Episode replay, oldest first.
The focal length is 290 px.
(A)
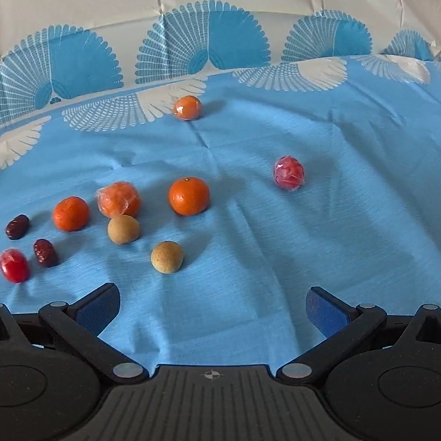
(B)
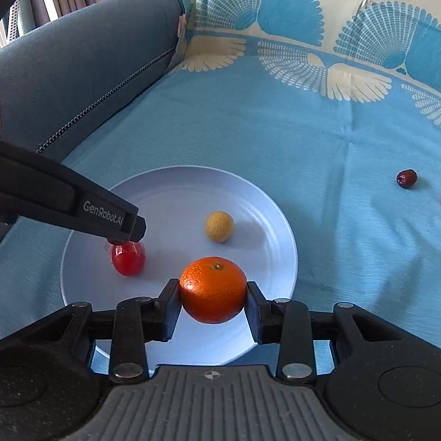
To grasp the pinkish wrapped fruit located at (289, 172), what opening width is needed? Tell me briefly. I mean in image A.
30mm or so.
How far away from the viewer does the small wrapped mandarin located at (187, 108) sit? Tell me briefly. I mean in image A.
370mm or so.
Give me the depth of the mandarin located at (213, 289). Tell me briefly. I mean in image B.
It's about 123mm away.
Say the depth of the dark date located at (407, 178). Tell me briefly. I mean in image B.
The camera is 283mm from the dark date located at (407, 178).
